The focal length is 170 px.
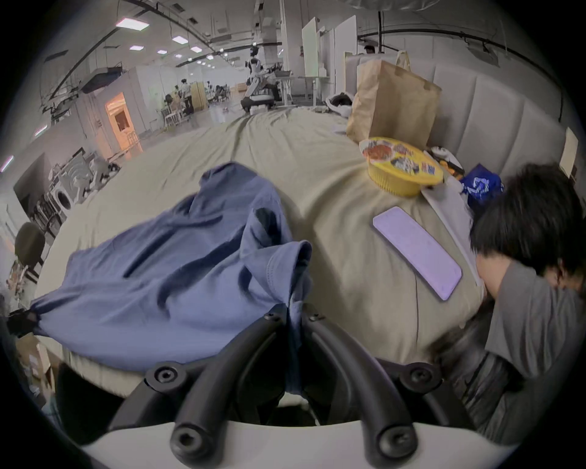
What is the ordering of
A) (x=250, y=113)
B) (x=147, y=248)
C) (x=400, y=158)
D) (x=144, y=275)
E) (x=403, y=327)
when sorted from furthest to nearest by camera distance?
(x=250, y=113) → (x=400, y=158) → (x=147, y=248) → (x=144, y=275) → (x=403, y=327)

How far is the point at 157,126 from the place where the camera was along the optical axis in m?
4.07

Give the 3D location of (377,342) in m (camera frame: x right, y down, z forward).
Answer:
(0.086, 0.109, 0.141)

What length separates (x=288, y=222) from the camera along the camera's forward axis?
25.0cm

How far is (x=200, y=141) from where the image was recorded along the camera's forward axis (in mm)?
578

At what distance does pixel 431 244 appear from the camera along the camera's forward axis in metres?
0.21

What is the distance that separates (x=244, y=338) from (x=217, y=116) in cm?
493.4

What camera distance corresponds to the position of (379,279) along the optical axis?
0.19 metres

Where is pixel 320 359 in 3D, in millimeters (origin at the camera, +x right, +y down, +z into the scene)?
(12, 58, 66)

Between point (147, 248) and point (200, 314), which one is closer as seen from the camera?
point (200, 314)

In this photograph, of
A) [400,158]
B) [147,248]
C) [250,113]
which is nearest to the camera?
[147,248]

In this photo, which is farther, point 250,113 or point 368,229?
point 250,113

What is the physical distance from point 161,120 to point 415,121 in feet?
23.06

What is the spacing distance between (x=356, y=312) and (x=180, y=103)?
22.818 ft

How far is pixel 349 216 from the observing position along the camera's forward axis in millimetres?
255

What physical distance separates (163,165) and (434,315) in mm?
779

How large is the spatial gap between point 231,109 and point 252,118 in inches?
178.54

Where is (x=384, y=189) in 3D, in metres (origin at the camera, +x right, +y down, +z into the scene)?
(0.178, -0.089, 0.300)

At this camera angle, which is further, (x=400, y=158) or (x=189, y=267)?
(x=400, y=158)

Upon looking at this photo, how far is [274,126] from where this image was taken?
587 mm

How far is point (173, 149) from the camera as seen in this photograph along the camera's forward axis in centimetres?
57.8

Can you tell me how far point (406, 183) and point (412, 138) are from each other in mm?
246

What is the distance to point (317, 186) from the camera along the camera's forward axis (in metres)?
0.31
